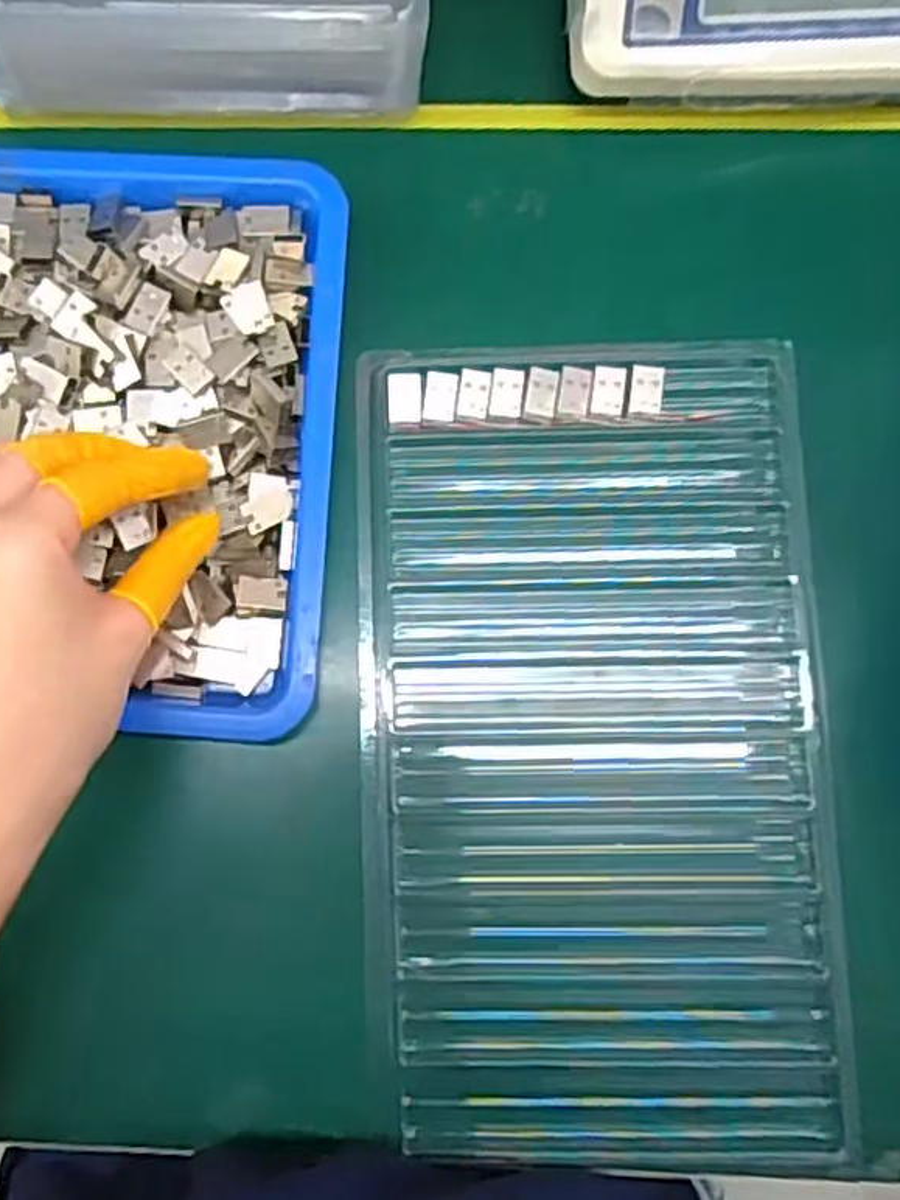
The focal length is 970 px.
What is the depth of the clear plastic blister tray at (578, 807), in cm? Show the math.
Edges: (588, 349), (620, 1171)
Actual size ≈ 29.8 cm
Size in pixels = √((620 - 588)² + (1171 - 349)²) = 823 px
Distance from the camera = focal length · actual size / size in pixels = 970 · 29.8 / 823 = 35.1 cm
